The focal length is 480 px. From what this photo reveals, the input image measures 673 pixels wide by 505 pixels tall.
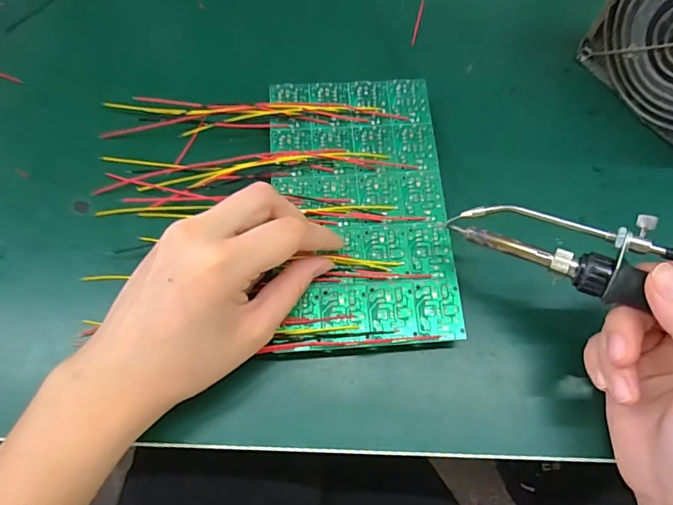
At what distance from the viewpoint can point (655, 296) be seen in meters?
0.196

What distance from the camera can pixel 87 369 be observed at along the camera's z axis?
215 millimetres

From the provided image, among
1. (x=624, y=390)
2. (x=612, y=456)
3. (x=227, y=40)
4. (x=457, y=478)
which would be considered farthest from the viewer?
(x=457, y=478)

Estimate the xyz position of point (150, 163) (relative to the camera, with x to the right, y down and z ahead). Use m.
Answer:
(-0.119, -0.057, 0.314)

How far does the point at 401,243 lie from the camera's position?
0.272 m

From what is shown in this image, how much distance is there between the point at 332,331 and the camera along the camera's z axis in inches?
9.96

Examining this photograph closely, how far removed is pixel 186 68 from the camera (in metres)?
0.335

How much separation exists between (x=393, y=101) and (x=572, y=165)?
0.408 feet

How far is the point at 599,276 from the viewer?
0.690 feet

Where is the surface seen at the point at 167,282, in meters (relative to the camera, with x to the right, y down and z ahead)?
(-0.071, 0.013, 0.205)

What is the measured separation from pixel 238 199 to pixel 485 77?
0.212 m

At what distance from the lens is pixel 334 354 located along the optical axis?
0.262 m

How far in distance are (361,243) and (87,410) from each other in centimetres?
15.5

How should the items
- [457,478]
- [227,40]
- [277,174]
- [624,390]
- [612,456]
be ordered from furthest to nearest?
[457,478] > [227,40] > [277,174] > [612,456] > [624,390]

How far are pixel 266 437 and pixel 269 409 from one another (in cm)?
1.4

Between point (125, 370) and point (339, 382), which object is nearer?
point (125, 370)

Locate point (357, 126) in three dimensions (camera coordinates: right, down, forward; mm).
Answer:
(13, -79, 303)

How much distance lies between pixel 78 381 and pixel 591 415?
0.824 feet

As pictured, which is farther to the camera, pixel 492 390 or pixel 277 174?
pixel 277 174

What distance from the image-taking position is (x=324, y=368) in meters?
0.258

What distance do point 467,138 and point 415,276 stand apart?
109 millimetres

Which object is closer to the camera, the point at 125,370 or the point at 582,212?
the point at 125,370

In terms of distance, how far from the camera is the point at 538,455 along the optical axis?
0.239 meters
